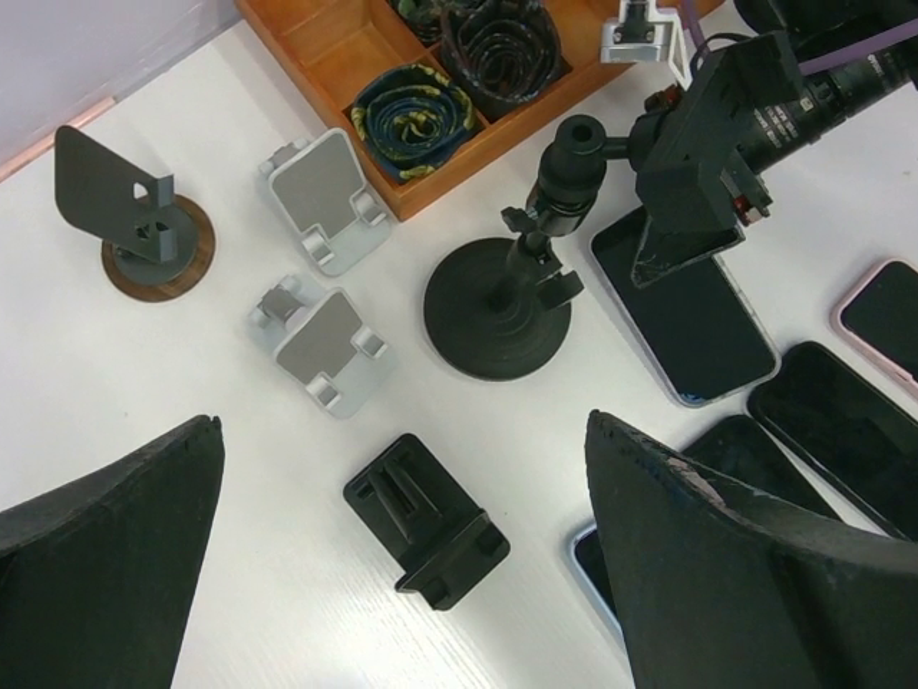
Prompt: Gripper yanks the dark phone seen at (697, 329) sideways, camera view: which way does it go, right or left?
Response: left

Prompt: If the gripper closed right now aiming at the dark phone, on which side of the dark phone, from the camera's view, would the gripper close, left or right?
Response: left

